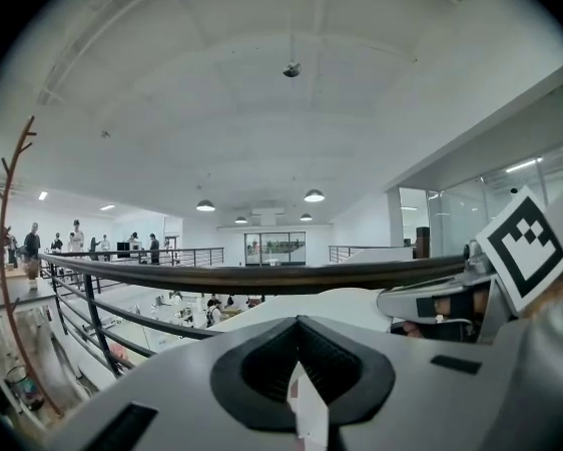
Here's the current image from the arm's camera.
I'd like the distance from the camera to point [366, 216].

~372 cm

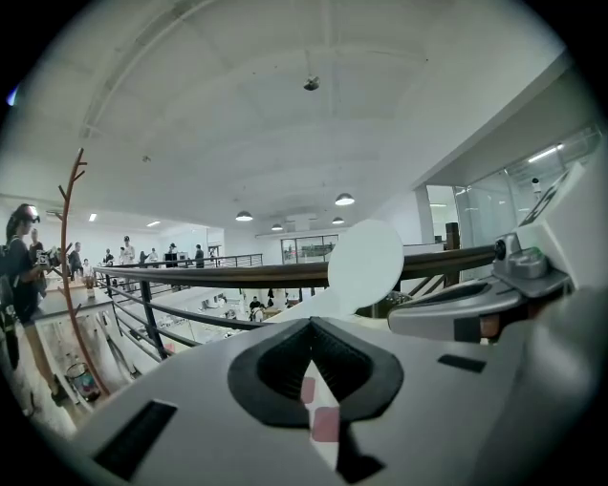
I'd like the distance from the camera to point [205, 213].

~448 cm

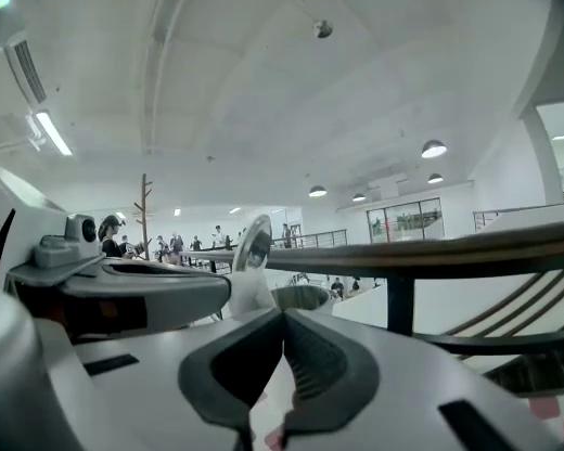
I'd like the distance from the camera to point [421, 206].

~481 cm

